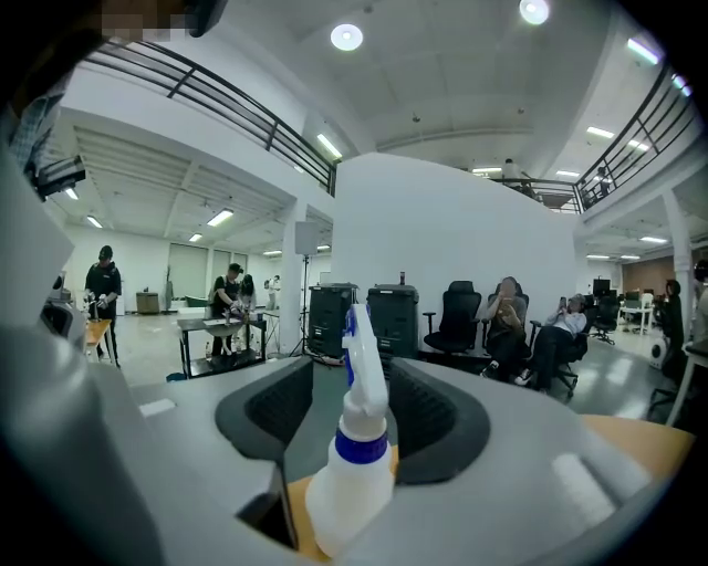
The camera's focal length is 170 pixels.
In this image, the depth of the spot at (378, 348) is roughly 161.7 cm.
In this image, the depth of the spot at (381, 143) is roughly 435.5 cm.
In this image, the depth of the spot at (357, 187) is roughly 264.2 cm.
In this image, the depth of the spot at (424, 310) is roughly 208.5 cm.
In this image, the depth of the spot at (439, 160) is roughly 454.9 cm.
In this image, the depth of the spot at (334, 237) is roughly 280.6 cm.
